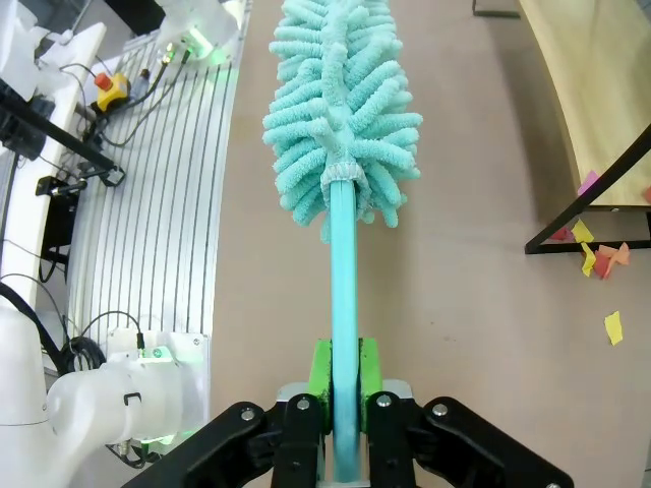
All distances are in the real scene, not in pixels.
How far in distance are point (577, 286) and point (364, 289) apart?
264mm

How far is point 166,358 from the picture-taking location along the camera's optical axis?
0.58 m

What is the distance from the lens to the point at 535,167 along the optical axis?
0.41 metres

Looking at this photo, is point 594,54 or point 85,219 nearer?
point 594,54

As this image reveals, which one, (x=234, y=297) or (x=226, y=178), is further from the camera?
(x=226, y=178)

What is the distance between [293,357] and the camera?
1.402 feet

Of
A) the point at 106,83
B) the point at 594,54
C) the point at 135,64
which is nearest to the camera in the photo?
the point at 594,54

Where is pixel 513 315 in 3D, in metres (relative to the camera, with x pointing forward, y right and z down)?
(0.380, 0.218, 0.073)

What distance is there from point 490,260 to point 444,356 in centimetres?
12.4

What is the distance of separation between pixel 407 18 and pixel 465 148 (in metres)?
0.26

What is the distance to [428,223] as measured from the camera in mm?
425

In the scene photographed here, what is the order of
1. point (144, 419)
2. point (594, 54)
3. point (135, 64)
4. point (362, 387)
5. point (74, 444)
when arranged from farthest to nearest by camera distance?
point (135, 64) > point (144, 419) > point (74, 444) > point (594, 54) > point (362, 387)

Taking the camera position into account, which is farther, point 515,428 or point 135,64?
point 135,64

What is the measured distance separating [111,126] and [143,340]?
0.56 metres

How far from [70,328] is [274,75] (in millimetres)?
693

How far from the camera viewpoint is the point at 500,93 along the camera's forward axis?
0.44 metres

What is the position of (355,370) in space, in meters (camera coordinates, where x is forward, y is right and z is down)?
(0.123, 0.011, 0.041)

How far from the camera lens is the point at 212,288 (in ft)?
2.08

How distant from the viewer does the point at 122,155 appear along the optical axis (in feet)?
2.47

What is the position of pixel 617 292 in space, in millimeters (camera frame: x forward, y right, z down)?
(351, 366, 50)

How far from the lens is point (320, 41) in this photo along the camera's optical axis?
150mm

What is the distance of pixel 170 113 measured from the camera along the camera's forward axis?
0.74 m

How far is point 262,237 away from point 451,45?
15.74 inches
